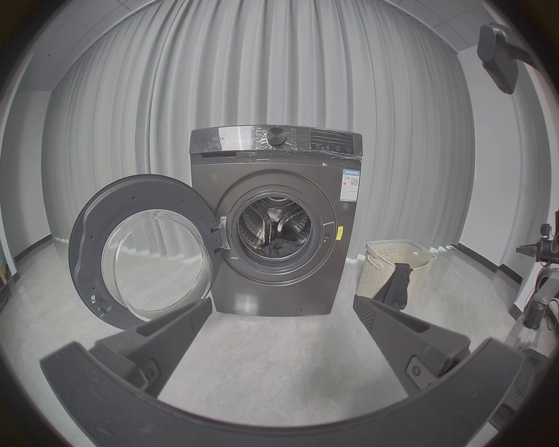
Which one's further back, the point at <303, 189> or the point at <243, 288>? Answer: The point at <243, 288>.
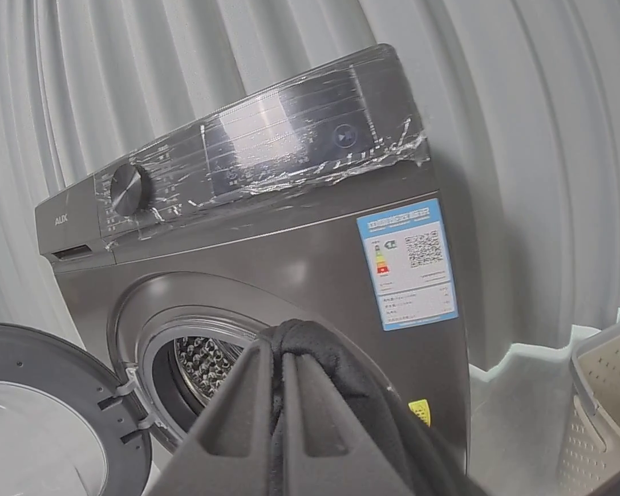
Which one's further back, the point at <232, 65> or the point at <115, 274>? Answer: The point at <232, 65>.
